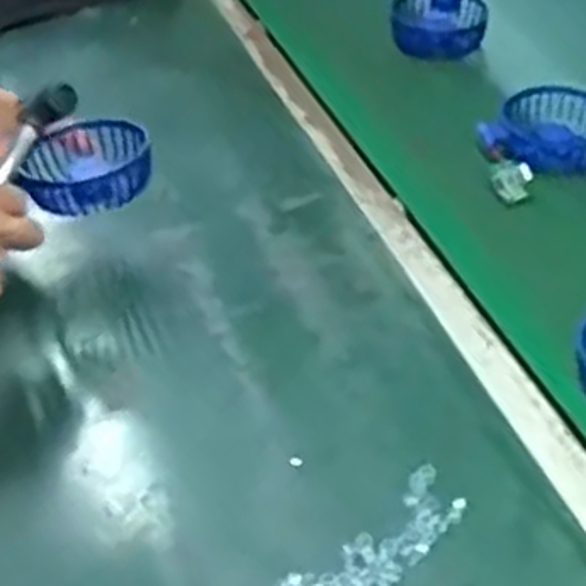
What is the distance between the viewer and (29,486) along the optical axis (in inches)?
25.12

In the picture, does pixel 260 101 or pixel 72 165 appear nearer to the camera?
pixel 72 165

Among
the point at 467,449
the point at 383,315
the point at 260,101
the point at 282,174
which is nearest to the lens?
the point at 467,449

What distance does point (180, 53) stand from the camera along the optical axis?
3.249ft

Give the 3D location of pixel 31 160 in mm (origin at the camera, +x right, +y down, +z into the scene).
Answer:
(-173, -87, 721)

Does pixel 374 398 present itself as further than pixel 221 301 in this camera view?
No

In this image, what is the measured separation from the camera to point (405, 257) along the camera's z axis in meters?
0.759

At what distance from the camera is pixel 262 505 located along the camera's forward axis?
597 mm

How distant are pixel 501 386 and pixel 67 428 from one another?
0.269 metres

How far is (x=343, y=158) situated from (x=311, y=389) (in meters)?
0.251

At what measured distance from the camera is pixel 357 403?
0.653 m

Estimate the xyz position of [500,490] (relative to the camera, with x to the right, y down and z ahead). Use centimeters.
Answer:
(11.4, 10.9, 59.8)

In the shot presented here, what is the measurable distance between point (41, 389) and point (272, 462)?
0.567 ft

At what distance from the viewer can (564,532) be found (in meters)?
0.577

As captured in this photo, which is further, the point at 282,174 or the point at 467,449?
the point at 282,174

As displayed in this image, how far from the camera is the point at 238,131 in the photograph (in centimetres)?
87.8

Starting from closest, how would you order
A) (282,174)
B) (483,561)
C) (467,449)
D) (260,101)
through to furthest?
(483,561), (467,449), (282,174), (260,101)

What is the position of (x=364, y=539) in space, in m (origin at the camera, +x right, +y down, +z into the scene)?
(0.038, 0.131, 0.575)

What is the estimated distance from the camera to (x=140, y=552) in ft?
1.908

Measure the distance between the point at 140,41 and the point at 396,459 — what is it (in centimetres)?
55.7

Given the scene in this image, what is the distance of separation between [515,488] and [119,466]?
22.6 cm

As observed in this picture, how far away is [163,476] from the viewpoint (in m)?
0.623

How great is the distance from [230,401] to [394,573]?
6.35 inches
